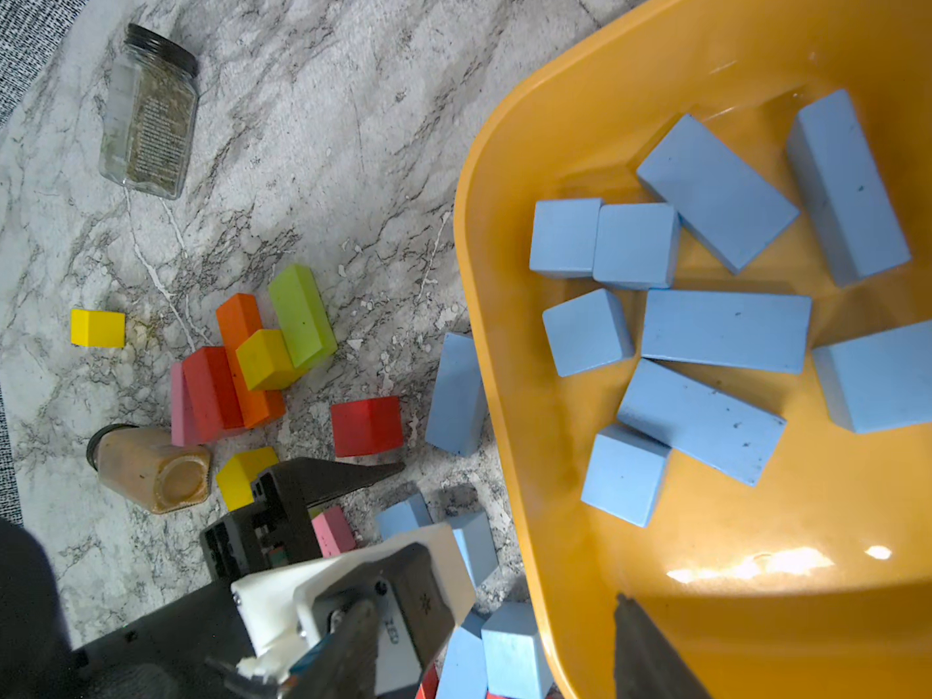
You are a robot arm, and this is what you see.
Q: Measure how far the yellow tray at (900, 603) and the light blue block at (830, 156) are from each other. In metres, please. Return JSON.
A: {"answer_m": 0.161}
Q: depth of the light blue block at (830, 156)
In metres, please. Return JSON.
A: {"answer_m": 0.155}
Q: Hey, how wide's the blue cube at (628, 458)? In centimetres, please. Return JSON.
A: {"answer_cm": 3.0}
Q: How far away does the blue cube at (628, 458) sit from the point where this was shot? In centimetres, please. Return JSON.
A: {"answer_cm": 18.6}
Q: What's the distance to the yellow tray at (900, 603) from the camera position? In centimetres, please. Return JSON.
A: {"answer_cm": 17.2}
